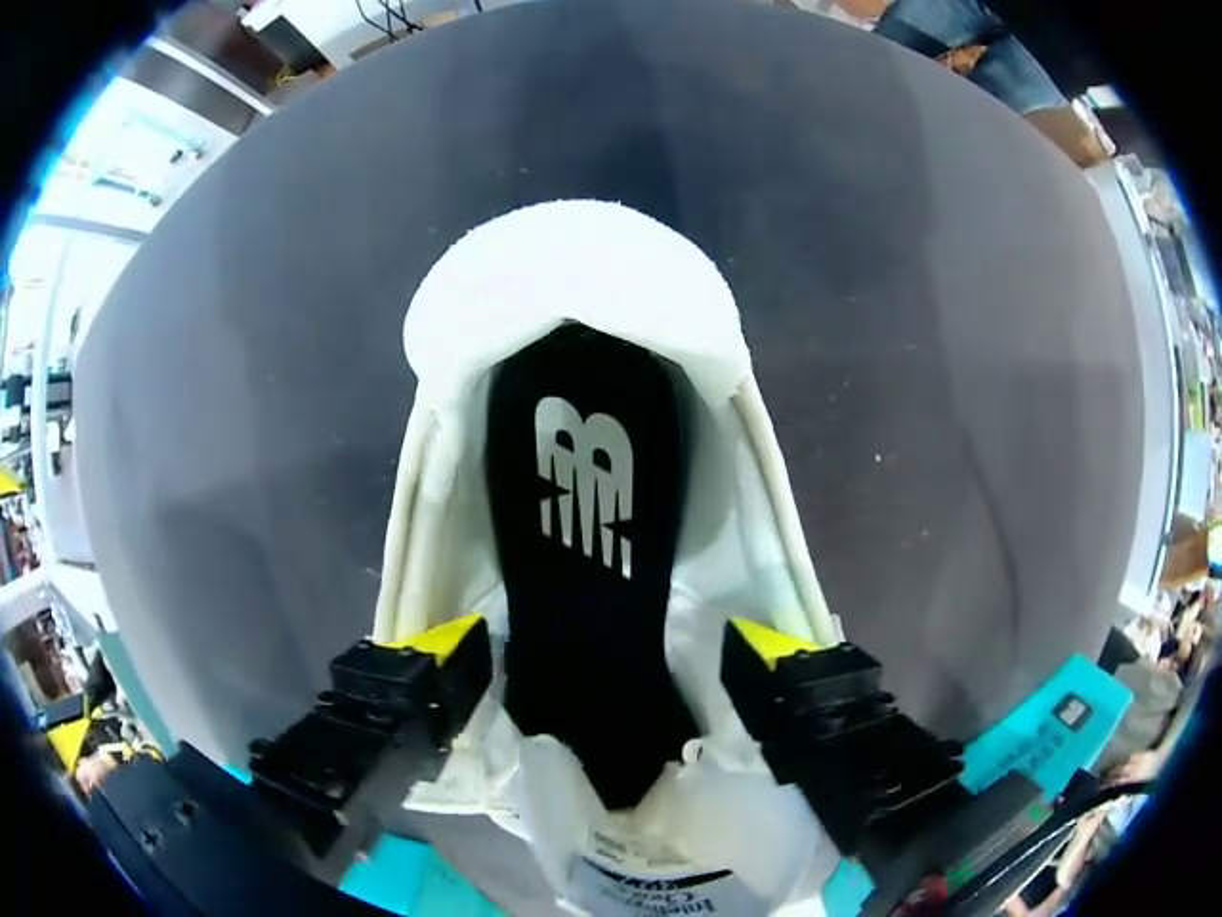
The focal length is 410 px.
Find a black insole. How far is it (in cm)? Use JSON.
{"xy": [587, 444], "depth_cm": 11.0}
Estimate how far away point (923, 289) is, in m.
0.152
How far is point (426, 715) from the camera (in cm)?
6.1
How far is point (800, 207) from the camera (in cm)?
14.9
